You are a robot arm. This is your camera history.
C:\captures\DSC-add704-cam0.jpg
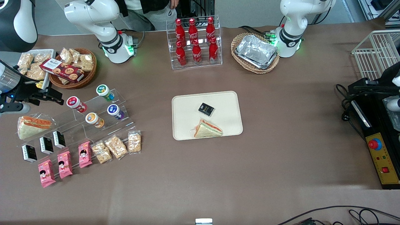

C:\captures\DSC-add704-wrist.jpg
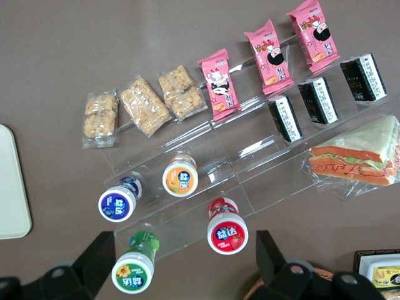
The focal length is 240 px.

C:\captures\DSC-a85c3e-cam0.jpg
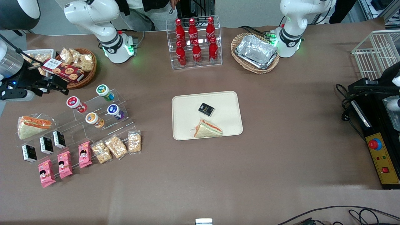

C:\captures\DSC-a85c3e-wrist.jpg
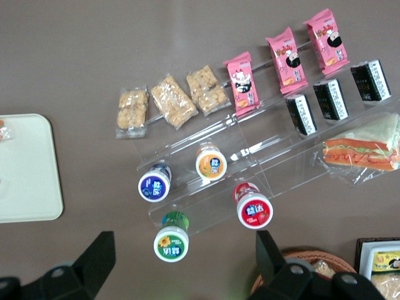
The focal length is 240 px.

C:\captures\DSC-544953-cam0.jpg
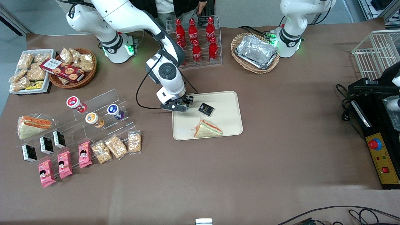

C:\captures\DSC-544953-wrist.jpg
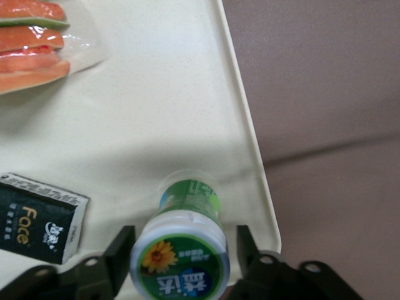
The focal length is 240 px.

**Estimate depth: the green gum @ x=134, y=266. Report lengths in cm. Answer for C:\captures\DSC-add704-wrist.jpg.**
32.5 centimetres

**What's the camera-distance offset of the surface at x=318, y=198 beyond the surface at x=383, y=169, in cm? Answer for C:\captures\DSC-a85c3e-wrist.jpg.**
26.2 centimetres

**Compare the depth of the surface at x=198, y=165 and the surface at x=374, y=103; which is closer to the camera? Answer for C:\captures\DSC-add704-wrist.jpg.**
The surface at x=374, y=103

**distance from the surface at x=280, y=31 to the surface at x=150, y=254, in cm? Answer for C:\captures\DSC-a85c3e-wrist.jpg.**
63.9 centimetres

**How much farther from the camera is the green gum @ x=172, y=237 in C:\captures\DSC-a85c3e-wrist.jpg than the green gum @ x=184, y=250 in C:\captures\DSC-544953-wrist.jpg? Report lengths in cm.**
25.5 centimetres

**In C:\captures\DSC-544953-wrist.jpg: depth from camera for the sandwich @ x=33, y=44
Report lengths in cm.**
15.7 centimetres

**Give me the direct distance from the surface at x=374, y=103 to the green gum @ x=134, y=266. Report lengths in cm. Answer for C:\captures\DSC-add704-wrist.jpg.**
43.8 centimetres

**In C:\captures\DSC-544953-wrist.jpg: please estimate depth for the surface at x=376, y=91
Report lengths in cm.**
19.0 centimetres

